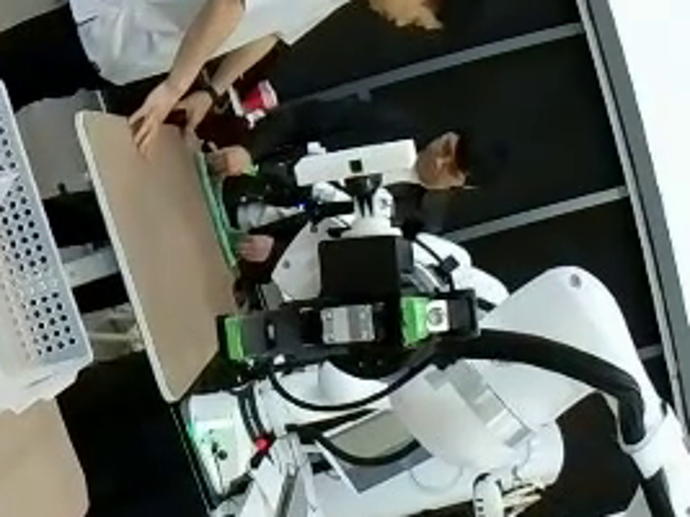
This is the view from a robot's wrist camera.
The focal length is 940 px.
closer to camera: the spot at (639, 120) or the spot at (21, 189)? Tell me briefly.
Closer: the spot at (21, 189)
Is the camera more than 80 cm away from the spot at (117, 156)? (Y/N)
Y
Give me the range from the camera to the spot at (458, 58). Report lengths in cm. Tell me briefly.
492 cm, roughly.
How far off is the spot at (554, 208) from whoever took this picture? Report lengths in cm. Tell me briefly.
Depth: 498 cm.
